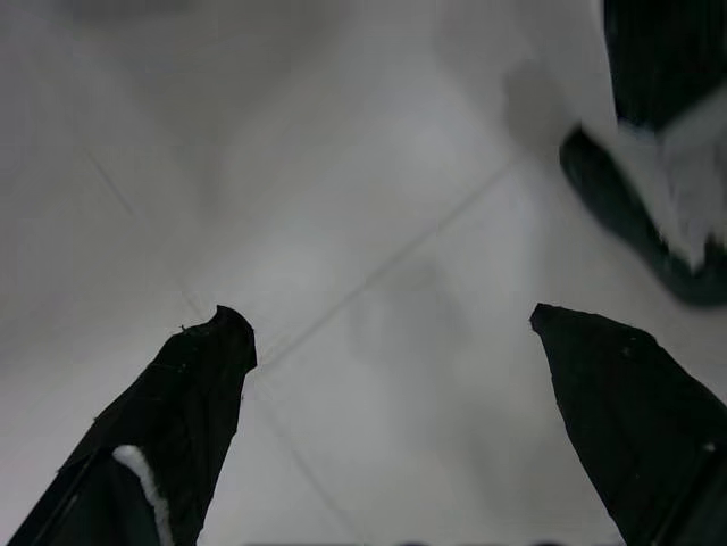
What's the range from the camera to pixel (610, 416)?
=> About 3.0 inches.
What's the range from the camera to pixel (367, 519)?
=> About 22.2 inches.
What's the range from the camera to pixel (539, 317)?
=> About 4.4 inches.
